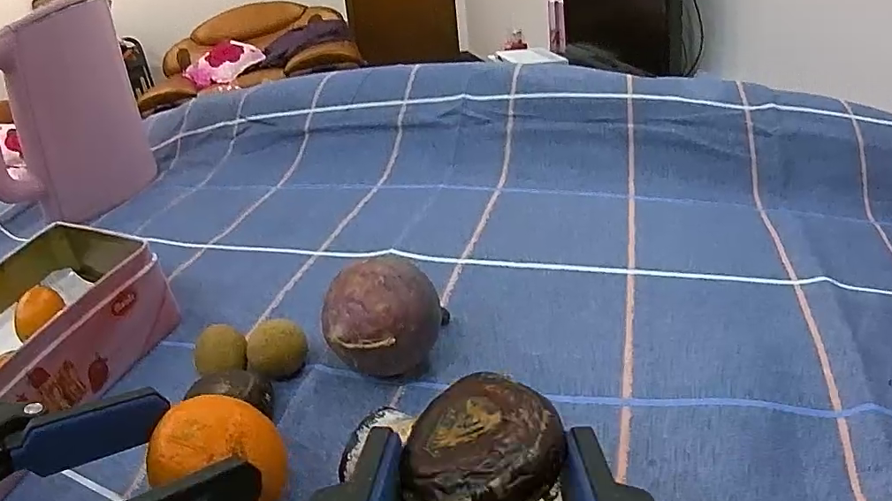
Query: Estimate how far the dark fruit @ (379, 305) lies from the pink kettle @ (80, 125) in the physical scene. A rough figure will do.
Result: About 16 inches.
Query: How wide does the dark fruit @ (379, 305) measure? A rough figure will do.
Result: About 2 inches.
